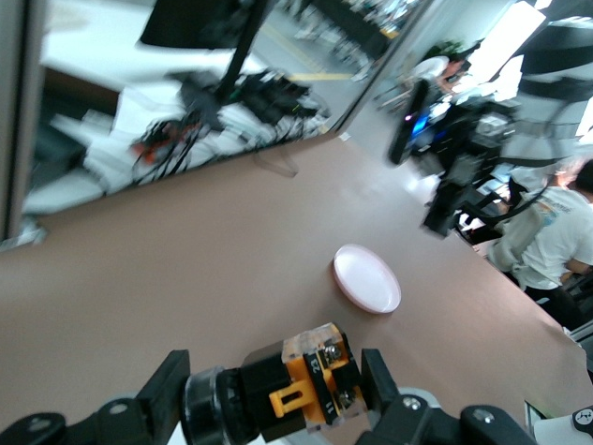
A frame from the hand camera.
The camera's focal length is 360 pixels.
Please verify whether the lens is less than 9cm from the switch seen at (300, 390). (yes/no)
=> no
From this vantage point, how far off is point (188, 23)?
=> 85.7cm
Tell me the distance from the camera to point (85, 207).
=> 58.9cm
Tell me the depth offset from point (393, 155) to point (295, 147).
=> 74.6cm
Could you work out the distance between the switch seen at (300, 390) and point (85, 207)?
=> 58.1cm
How far does point (497, 335) lie from the point of view of this shot?
=> 101.3cm
Which is further off, point (50, 298) or point (215, 219)?
=> point (215, 219)
